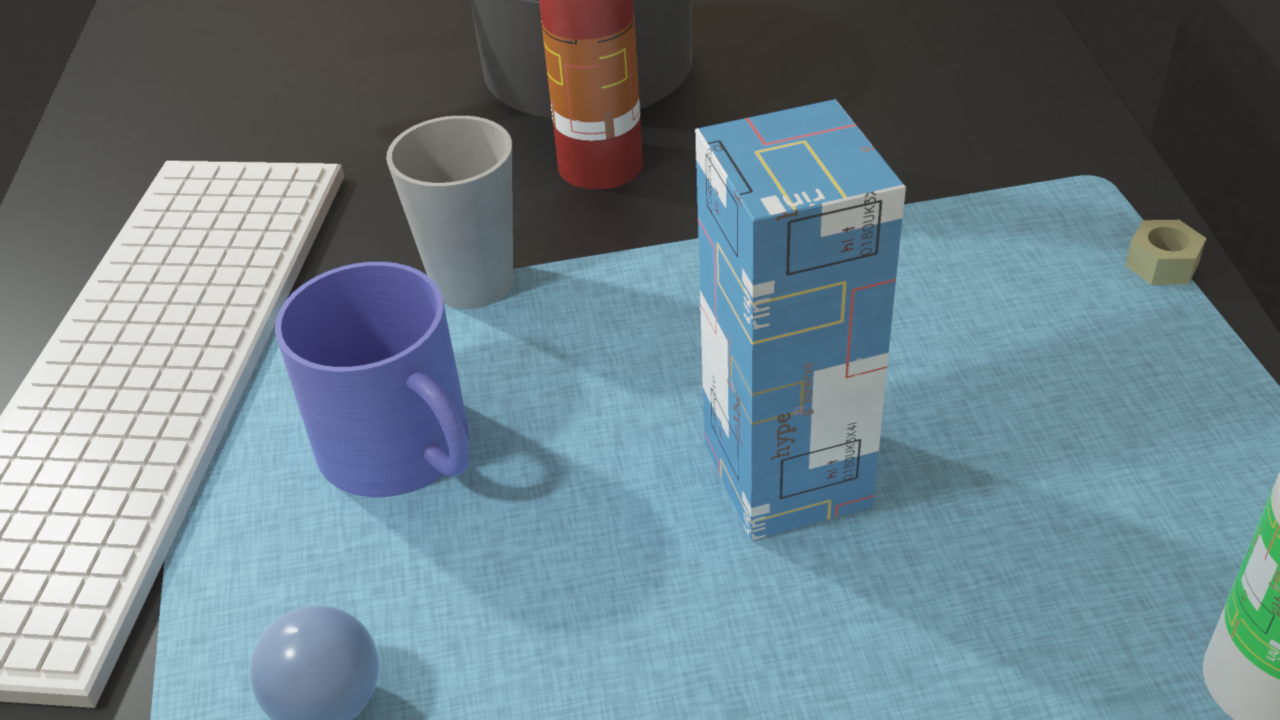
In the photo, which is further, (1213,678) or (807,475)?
(807,475)

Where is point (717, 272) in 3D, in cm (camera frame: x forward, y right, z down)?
(60.8, 3.6, -4.0)

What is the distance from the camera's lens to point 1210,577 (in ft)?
2.097

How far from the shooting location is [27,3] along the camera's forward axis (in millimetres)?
2828

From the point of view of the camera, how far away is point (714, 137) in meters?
0.579

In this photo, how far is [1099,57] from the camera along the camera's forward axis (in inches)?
95.83

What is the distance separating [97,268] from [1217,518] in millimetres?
684

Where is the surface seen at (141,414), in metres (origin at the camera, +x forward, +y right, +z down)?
(0.746, -0.283, 0.031)

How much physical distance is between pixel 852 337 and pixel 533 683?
0.219m

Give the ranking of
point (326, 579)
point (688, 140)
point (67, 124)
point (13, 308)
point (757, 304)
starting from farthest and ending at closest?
point (67, 124) > point (688, 140) > point (13, 308) > point (326, 579) > point (757, 304)

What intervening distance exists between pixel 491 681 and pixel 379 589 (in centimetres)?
8.3

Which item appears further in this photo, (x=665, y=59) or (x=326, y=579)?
(x=665, y=59)

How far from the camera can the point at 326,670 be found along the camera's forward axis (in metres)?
0.568

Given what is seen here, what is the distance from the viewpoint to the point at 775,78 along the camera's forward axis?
1005mm

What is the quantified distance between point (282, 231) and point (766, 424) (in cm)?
40.4

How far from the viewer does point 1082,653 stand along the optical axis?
61.1 centimetres

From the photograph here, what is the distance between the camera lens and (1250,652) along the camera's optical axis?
555 millimetres
